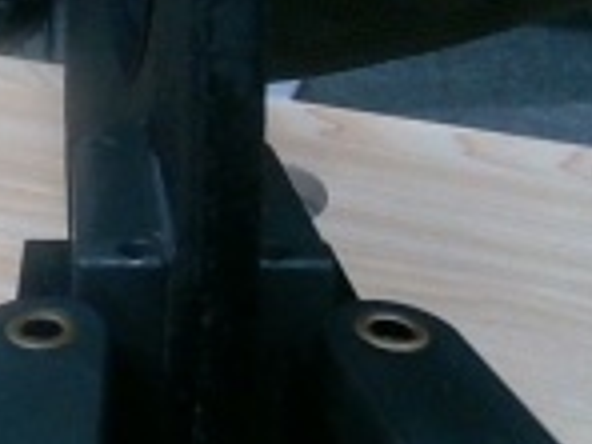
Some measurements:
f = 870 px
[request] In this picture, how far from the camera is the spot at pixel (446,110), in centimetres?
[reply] Looks like 164.1 centimetres.
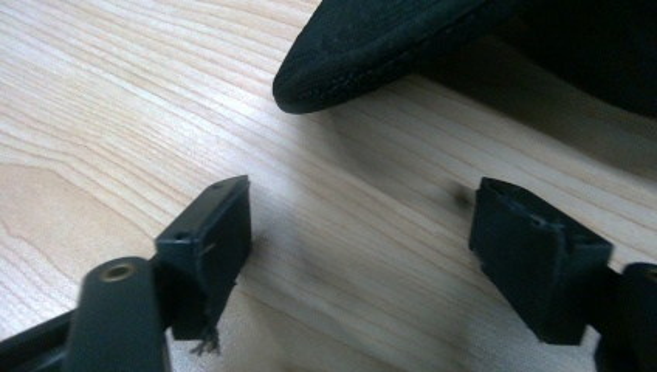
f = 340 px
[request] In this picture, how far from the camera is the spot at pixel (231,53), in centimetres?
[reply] Looks like 14.8 centimetres.
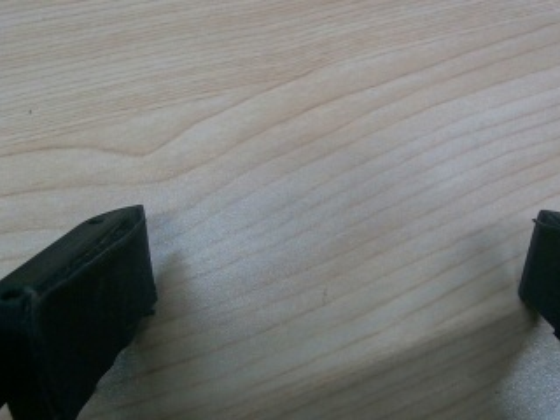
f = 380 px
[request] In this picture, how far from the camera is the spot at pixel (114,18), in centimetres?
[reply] Looks like 14.1 centimetres.
